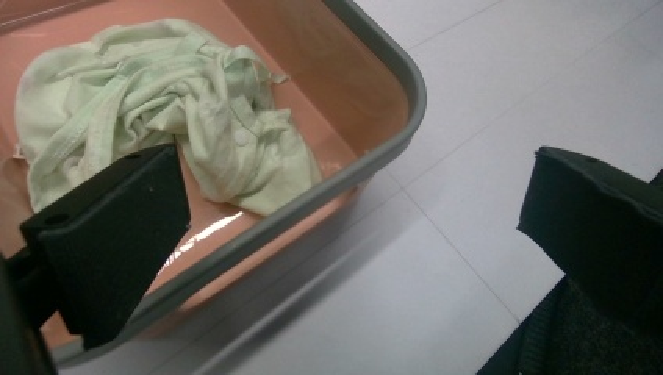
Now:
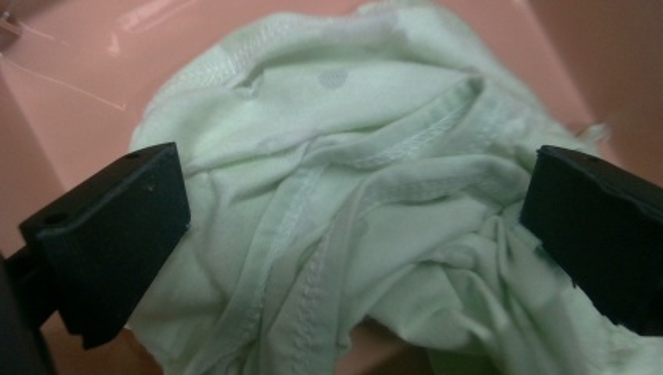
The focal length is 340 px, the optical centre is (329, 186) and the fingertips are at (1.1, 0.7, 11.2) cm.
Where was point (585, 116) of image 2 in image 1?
[281, 71]
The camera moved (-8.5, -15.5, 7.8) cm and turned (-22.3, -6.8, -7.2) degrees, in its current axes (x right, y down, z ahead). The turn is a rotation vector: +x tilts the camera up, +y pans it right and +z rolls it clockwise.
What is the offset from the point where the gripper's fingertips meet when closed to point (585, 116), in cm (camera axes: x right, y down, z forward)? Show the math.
Match in image 1: (281, 71)
Lens distortion: small
Corrected for the turn = (281, 71) rotated by (22.3, 6.8, 7.2) degrees = (343, -112)
Parallax in x = 343 - 585 = -242 px
Pixels from centre = 343 - 329 = 14 px
Depth = (focal length · move right - pixels from centre · move ahead) / parallax = (340 · (-8.5) - 14 · 7.8) / (-242) = (-2890 - 109.2) / (-242) = -2999.2 / (-242) = 12.4 cm
Right of the camera ≈ 9.5 cm
Down from the camera ≈ -2.6 cm
From the fingertips = (right, down, depth) - fingertips = (9.5, -2.6, 12.4) - (1.1, 0.7, 11.2) = (8.4, -3.3, 1.2) cm
Would closing now pinch that exact spot? no
